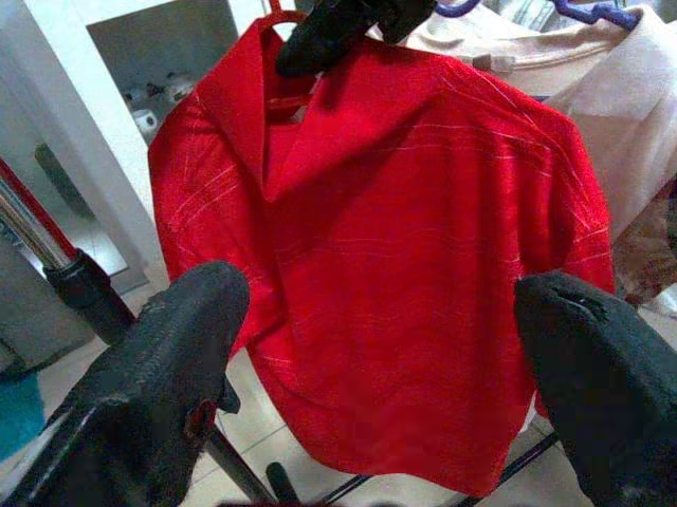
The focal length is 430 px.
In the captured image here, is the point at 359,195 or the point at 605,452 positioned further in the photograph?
the point at 359,195

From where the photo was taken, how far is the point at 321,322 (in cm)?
41.3

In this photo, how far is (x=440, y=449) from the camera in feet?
1.61

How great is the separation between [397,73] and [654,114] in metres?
0.19

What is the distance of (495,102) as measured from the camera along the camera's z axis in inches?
10.51

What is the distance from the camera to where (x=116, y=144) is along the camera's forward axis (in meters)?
0.79

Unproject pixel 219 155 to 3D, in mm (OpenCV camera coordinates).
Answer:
(-97, -80, 339)

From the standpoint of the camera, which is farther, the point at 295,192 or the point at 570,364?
the point at 295,192

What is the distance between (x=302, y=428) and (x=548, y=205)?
37.4cm

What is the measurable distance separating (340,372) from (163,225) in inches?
8.95

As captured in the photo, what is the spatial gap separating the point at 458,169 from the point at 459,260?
3.09 inches

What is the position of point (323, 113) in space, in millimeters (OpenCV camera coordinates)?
(-11, -94, 282)

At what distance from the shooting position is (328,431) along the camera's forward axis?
1.640 feet

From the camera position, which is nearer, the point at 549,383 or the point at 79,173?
the point at 549,383

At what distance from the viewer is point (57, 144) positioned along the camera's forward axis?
3.516 ft

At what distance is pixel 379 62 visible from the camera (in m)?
0.27

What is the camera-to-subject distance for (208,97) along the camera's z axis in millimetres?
311

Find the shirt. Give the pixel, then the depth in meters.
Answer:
(401,275), 0.368 meters
